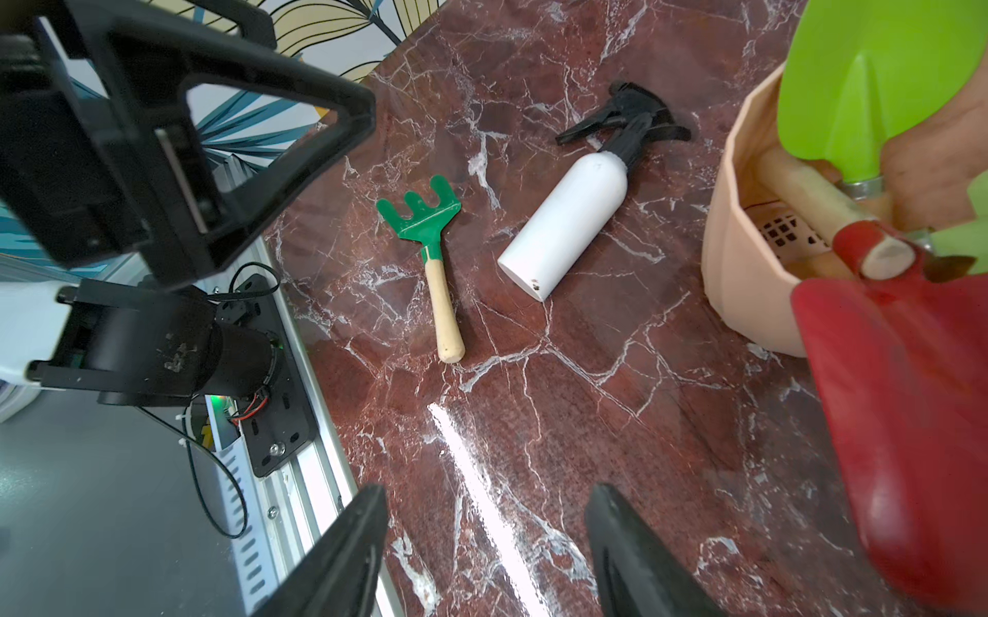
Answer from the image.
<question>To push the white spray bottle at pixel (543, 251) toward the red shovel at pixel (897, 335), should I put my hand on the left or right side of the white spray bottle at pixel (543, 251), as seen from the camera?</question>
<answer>left</answer>
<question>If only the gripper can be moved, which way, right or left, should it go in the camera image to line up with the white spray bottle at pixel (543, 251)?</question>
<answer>right</answer>
